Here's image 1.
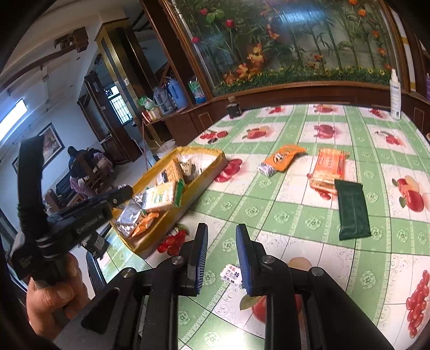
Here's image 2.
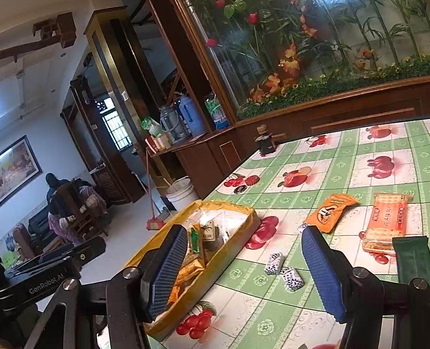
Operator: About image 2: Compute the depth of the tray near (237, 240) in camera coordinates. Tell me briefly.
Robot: It's roughly 0.369 m from the lens.
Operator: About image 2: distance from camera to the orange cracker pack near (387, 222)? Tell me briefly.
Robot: Roughly 0.230 m.
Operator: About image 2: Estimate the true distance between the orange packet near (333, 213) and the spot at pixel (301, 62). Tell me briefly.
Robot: Best guess: 1.182 m.
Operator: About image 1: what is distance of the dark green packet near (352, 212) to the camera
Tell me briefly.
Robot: Maybe 0.171 m.
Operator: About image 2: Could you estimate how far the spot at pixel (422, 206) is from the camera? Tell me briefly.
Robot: It's roughly 0.226 m from the lens.
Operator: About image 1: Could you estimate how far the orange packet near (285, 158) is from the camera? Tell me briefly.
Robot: That's 0.316 m.
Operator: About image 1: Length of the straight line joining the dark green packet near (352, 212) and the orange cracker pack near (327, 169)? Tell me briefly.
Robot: approx 0.091 m
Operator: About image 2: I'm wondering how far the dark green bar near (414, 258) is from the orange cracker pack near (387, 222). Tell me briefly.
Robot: Somewhere around 0.074 m.
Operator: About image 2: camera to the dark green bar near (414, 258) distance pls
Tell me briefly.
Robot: It's about 0.163 m away.
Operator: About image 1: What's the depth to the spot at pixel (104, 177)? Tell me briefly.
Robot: Somewhere near 2.838 m.
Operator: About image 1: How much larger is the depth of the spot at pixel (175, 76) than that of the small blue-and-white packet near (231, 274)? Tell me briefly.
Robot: By about 1.218 m.
